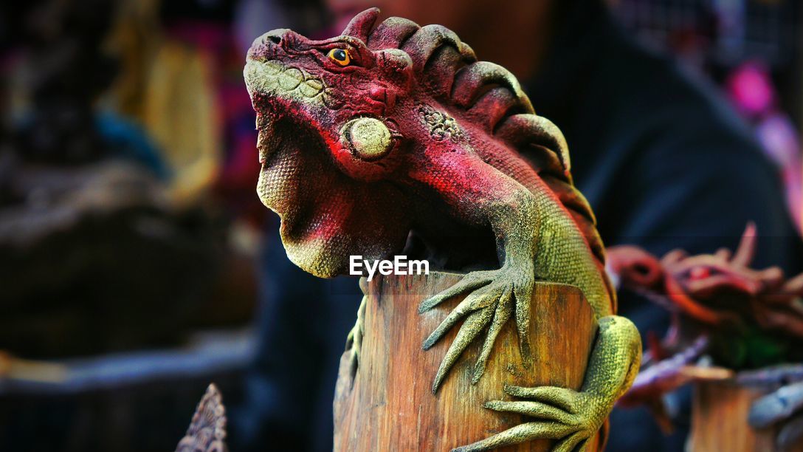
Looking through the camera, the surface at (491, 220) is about 17.2 inches away.
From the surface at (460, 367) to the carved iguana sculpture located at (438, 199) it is 2.6 inches.
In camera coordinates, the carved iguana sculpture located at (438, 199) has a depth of 17.5 inches.
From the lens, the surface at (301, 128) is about 17.0 inches away.
